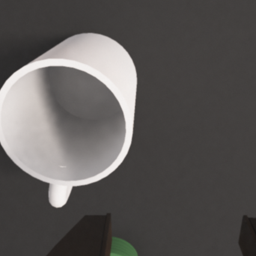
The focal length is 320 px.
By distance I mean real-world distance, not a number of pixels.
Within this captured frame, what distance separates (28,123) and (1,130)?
30mm

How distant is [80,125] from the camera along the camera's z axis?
22.4 centimetres

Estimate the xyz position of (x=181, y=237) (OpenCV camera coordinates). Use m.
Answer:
(0.048, 0.099, 0.283)

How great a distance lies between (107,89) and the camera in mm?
226

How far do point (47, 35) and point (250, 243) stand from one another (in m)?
0.186

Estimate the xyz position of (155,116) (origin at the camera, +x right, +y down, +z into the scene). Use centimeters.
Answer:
(2.1, -0.9, 23.7)

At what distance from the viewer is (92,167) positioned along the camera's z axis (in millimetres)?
170

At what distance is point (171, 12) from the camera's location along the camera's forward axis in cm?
20.7

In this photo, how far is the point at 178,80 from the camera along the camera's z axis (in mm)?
225

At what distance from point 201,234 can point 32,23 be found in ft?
0.724

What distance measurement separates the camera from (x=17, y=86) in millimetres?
157

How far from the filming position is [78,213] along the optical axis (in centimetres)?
27.8

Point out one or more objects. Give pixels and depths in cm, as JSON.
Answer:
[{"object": "mug", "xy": [69, 113], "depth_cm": 23.5}]

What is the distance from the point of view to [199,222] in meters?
0.276
